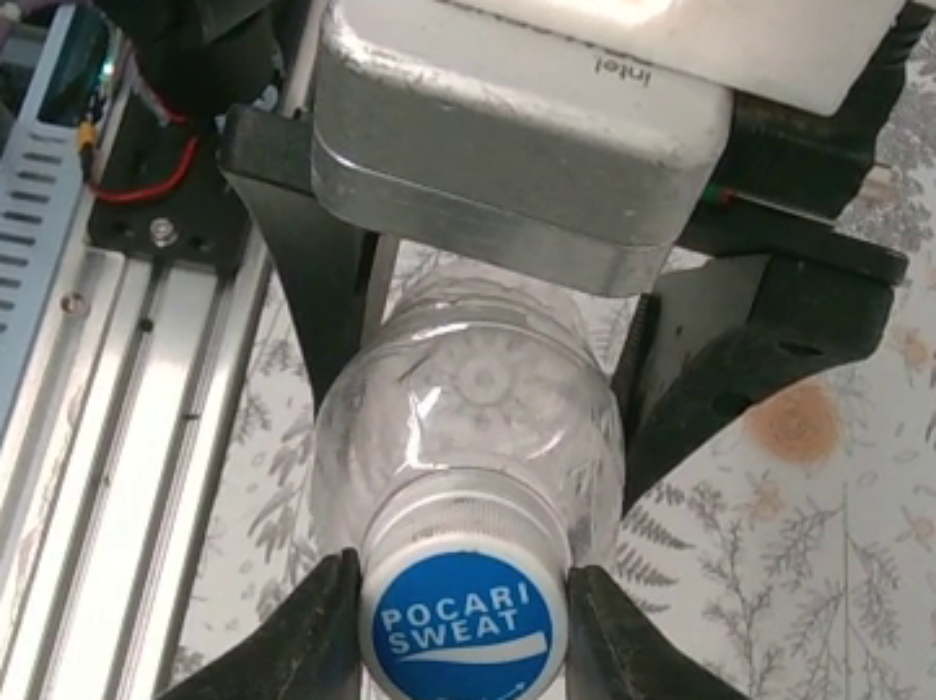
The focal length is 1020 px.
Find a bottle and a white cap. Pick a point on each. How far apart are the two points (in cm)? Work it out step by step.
Bottle: pixel (465, 434), depth: about 16.4 cm
White cap: pixel (465, 556), depth: about 13.1 cm
Difference across the image: about 1.6 cm
Depth difference = 16.4 - 13.1 = 3.3 cm
Distance = sqrt(difference across the image^2 + depth difference^2) = sqrt(1.6^2 + 3.3^2) = 3.7 cm
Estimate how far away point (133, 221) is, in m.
0.465
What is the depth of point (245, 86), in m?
0.466
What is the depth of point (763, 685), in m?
0.443
